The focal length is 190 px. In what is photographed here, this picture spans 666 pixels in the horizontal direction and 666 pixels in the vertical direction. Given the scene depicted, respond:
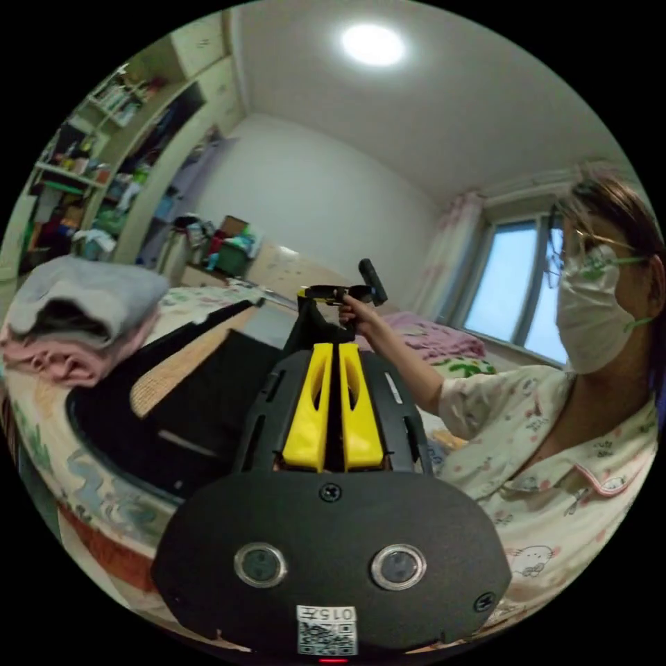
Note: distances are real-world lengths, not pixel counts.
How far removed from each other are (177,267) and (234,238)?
831mm

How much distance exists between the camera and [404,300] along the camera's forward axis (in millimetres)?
3042

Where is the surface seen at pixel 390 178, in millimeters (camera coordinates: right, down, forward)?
(932, -2662, 2479)

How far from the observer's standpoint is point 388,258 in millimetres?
2838

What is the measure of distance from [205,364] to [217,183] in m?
3.154

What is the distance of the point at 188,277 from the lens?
1.736 meters

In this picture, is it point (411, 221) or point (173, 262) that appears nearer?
point (173, 262)

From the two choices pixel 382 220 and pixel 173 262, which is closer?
pixel 173 262

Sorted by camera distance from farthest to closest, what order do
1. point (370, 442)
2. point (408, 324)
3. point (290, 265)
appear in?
point (290, 265), point (408, 324), point (370, 442)

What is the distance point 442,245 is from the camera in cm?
250.8

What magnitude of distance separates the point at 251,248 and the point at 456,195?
3379mm

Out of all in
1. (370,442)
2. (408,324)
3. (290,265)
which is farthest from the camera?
(290,265)

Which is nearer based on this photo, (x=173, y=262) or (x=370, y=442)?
(x=370, y=442)

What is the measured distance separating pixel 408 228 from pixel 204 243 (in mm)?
3037

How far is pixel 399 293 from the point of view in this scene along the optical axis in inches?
118.52

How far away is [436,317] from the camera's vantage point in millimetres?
2255

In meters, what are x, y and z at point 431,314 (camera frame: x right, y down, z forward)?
(1.227, -0.320, 2.263)

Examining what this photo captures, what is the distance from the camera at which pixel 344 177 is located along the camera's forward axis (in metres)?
2.365

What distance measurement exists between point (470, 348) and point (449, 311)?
1.301 m

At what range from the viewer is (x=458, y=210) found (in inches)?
90.95

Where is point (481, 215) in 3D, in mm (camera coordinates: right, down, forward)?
(2218, -1873, 2055)

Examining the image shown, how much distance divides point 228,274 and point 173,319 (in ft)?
6.493

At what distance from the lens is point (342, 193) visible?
2.442 meters
